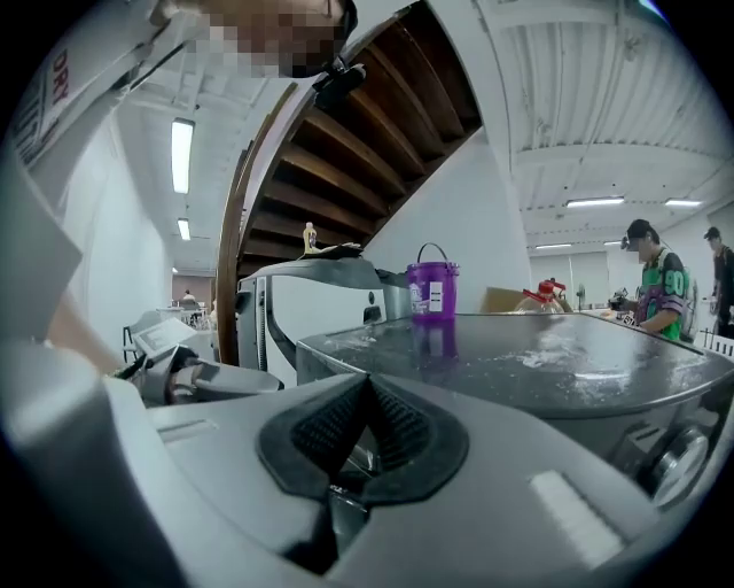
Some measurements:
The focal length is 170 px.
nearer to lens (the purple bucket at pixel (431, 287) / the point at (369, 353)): point at (369, 353)
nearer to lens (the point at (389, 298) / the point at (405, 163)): point at (389, 298)
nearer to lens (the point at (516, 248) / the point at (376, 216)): point at (516, 248)
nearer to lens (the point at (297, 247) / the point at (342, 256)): point at (342, 256)
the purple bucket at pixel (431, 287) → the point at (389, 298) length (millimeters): 665
